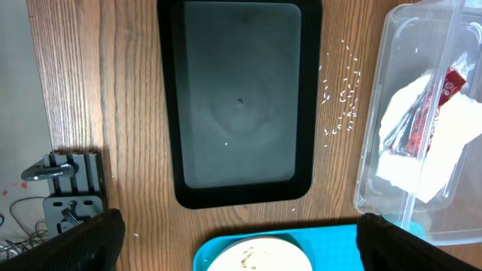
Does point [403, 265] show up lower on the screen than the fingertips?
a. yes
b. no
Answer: a.
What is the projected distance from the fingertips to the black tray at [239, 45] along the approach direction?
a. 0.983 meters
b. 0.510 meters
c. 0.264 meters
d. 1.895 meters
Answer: c.
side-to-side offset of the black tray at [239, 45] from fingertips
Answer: 0.003 meters left
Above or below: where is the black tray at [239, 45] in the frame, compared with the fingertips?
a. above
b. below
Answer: a.
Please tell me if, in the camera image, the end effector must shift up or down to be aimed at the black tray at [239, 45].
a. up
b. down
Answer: a.
